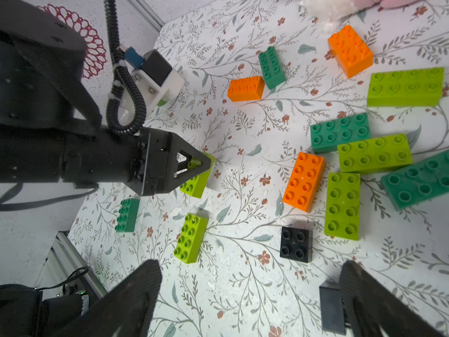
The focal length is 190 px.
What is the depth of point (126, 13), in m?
0.637
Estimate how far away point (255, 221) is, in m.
0.265
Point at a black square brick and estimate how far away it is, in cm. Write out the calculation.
Pixel: (295, 244)
Opposite edges: (280, 243), (310, 245)
Apparent size = sqrt((310 - 280)**2 + (245 - 243)**2) = 30 px
Physical size ~ 3.3 cm
Distance from the camera = focal length * physical size / apparent size = 190 * 3.3 / 30 = 20.9 cm
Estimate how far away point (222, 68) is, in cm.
41.4
